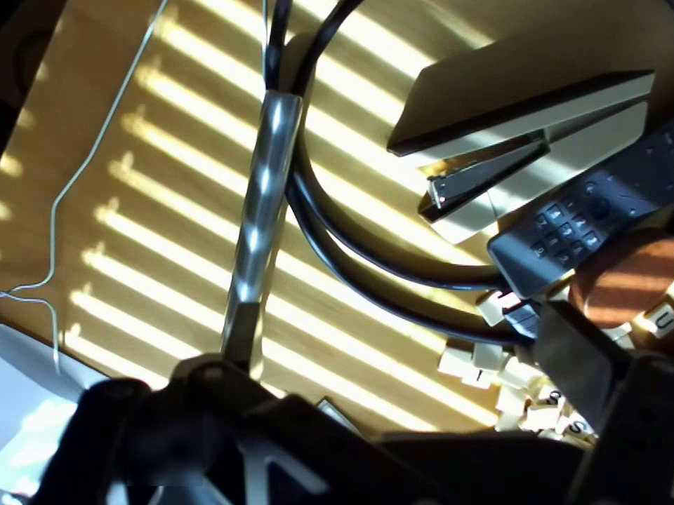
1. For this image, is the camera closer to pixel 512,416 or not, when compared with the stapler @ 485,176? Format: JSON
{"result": false}
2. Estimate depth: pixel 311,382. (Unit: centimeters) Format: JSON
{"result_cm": 34.7}
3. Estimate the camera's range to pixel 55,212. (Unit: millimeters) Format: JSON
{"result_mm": 305}
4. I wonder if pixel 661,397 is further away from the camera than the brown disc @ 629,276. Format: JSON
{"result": false}
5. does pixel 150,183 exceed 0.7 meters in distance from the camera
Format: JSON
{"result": false}
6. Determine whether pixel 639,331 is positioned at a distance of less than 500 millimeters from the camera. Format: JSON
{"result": true}
